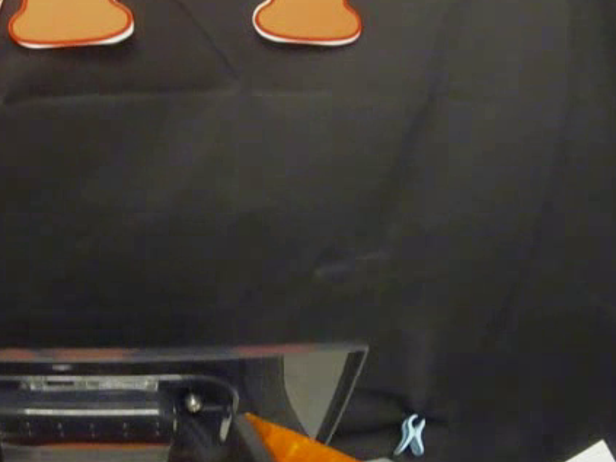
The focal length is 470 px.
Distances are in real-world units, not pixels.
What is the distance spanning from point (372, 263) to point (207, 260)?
313 mm

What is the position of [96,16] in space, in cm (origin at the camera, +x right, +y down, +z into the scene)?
(-24.3, -32.2, 50.1)

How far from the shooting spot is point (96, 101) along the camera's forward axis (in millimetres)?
556

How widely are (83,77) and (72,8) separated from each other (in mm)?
113

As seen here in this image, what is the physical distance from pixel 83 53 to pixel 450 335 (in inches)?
39.29

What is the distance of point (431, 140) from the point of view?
2.598ft

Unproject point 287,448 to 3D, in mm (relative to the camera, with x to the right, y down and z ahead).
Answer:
(0, 75, 131)

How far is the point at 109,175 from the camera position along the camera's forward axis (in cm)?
61.2

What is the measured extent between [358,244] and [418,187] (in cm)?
15.8

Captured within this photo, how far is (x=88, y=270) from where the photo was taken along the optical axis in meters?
0.668

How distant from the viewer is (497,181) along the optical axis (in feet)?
2.930

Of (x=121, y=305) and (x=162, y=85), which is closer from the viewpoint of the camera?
(x=162, y=85)

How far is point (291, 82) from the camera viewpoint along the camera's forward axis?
652 millimetres

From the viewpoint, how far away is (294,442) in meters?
0.135

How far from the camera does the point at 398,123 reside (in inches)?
29.60

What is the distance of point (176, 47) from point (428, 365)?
0.963 metres

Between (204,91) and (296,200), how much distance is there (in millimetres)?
244

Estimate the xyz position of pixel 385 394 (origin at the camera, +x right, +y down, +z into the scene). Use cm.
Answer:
(22.8, 45.3, 111.7)

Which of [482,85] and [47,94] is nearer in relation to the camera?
[47,94]

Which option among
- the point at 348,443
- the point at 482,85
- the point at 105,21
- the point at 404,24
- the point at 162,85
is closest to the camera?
the point at 105,21

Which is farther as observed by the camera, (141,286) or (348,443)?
(348,443)

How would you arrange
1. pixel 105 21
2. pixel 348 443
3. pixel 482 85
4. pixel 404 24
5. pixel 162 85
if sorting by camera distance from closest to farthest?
1. pixel 105 21
2. pixel 162 85
3. pixel 404 24
4. pixel 482 85
5. pixel 348 443

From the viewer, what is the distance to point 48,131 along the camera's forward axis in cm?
54.8
